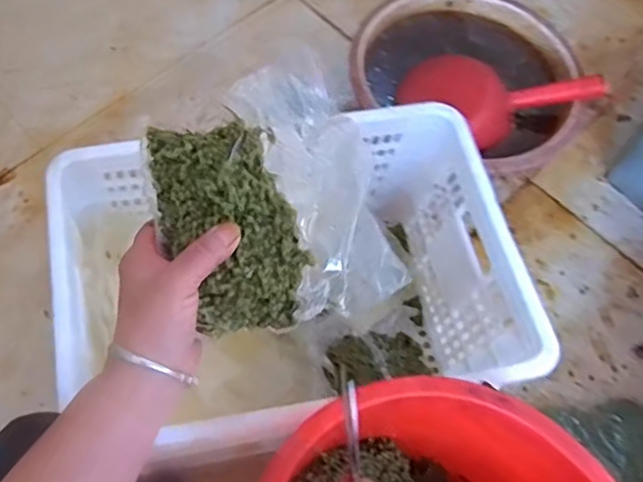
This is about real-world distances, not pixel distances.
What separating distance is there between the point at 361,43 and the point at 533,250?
0.449 m

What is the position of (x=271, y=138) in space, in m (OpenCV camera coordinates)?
(-0.036, -0.071, 0.426)

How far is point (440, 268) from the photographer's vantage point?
914 mm

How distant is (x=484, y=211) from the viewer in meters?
0.781

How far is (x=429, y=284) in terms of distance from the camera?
947mm

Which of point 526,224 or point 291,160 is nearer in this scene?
point 291,160

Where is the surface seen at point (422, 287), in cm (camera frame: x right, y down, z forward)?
(14.4, 6.8, 95.7)

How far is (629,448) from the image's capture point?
2.941 ft

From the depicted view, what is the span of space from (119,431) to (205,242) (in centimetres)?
12.5

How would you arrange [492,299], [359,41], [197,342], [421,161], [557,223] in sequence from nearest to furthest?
1. [197,342]
2. [492,299]
3. [421,161]
4. [359,41]
5. [557,223]

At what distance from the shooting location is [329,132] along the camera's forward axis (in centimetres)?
43.2

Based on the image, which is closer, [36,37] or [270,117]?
[270,117]

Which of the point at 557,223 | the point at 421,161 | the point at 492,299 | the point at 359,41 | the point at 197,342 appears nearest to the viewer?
the point at 197,342

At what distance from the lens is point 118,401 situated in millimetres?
355

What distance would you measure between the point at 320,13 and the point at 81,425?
3.486 feet

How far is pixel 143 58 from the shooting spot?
110.8 centimetres

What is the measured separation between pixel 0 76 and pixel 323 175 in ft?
2.949

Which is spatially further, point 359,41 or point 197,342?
point 359,41

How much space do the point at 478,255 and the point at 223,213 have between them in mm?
485

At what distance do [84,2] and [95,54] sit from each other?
0.439 feet

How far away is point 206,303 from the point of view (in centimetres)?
40.0

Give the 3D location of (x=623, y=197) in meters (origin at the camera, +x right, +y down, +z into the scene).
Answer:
(0.500, -0.074, 1.141)

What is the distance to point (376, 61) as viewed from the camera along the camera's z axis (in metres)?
1.107
